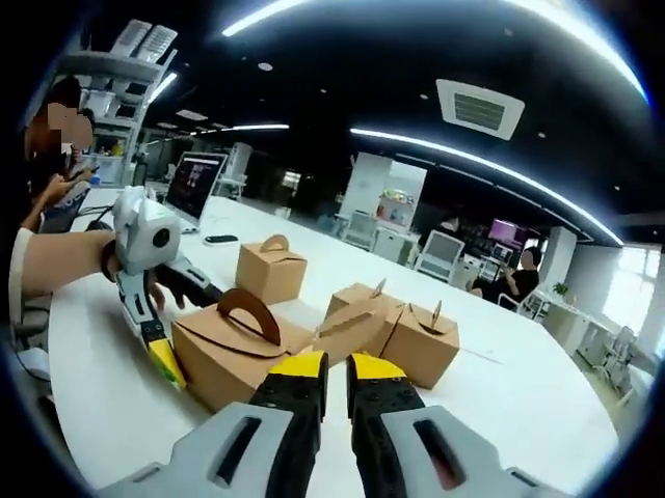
(1) Is point (400, 238) less than 8 m out from the lens?
[A] Yes
[B] No
Solution: [A] Yes
(2) Estimate the distance between the camera and point (227, 249).
[A] 0.55 m
[B] 0.90 m
Solution: [A] 0.55 m
(3) Distance, point (420, 216) to point (400, 238)?
[A] 1.82 m
[B] 1.06 m
Solution: [A] 1.82 m
(4) in the picture how much farther away point (510, 187) is than point (416, 277)
[A] 2.83 m
[B] 1.39 m
Solution: [A] 2.83 m
(5) Please give distance of point (466, 367) from point (416, 277).
[A] 0.58 m
[B] 0.90 m
[C] 2.16 m
[D] 1.40 m
Solution: [A] 0.58 m
(6) Is point (466, 367) farther from the camera than point (420, 216), or is it the other way around?
[A] point (466, 367)
[B] point (420, 216)
Solution: [B] point (420, 216)
